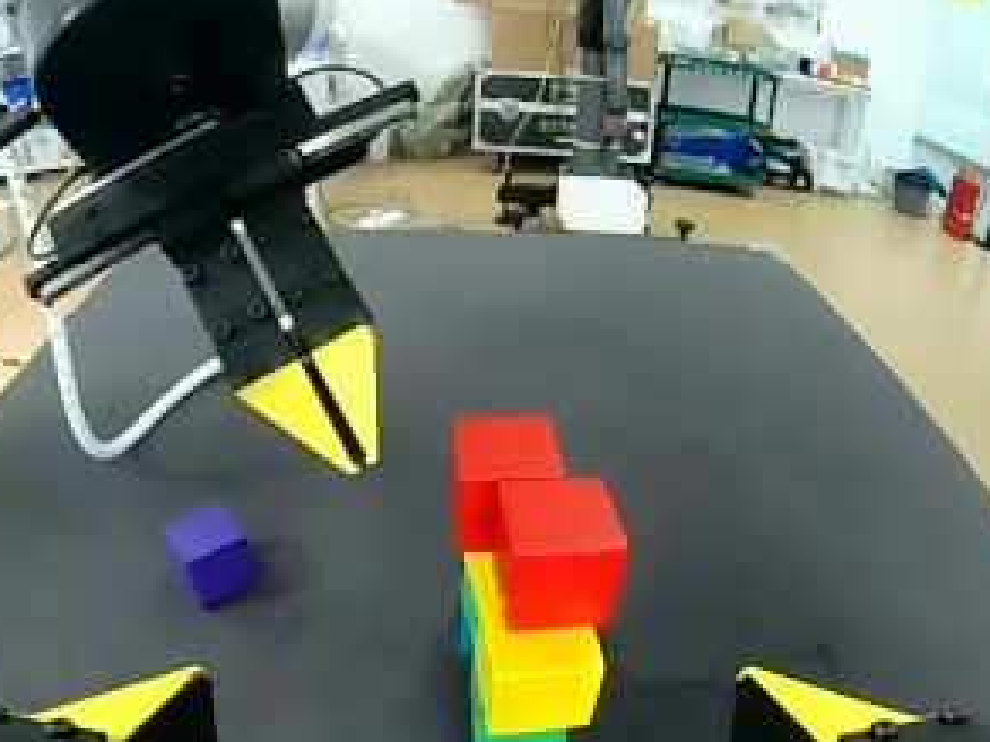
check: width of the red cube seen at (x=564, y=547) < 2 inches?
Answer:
yes
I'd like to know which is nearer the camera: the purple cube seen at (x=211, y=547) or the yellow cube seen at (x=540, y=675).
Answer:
the yellow cube
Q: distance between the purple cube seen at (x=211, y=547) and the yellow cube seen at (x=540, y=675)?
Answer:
6.8 inches
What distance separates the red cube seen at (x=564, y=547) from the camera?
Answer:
7.1 inches
